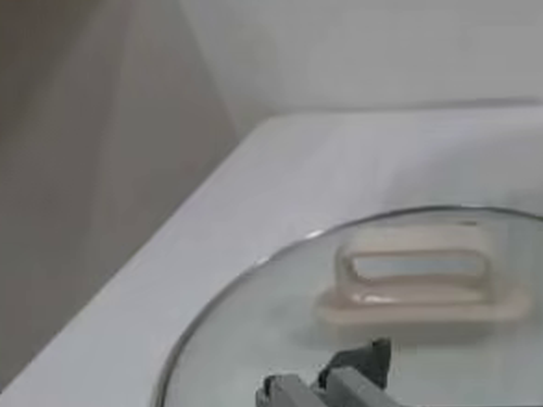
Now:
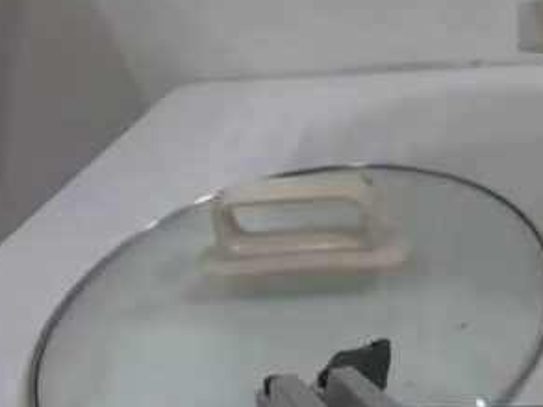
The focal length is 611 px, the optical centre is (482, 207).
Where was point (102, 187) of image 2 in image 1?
[208, 222]
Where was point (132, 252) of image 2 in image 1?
[242, 292]
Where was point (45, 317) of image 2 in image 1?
[163, 357]
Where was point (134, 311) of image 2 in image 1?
[249, 355]
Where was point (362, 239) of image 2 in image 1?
[483, 292]
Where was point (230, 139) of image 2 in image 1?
[327, 175]
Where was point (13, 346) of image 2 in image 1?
[136, 387]
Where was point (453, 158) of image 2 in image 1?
out of view
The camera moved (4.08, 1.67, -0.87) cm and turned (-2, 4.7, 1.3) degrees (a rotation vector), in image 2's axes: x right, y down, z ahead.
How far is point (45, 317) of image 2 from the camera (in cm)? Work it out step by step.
In image 1: (163, 357)
Lens distortion: too large to triangulate
Estimated depth ≈ 35.1 cm
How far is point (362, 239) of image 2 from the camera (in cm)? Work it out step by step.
In image 1: (483, 292)
Lens distortion: small
With the camera's turn undone = (483, 292) rotated by (2, -4.7, -1.3) degrees = (435, 271)
Disparity in x = 435 - 362 = 73 px
Pixels from centre = 435 - 482 = -47 px
Depth = (focal length * move right - pixels from centre * move ahead) / disparity = (611 * 4.08 - (-47) * (-0.87)) / 73 = (2492.88 - 40.89) / 73 = 2451.99 / 73 = 33.6 cm
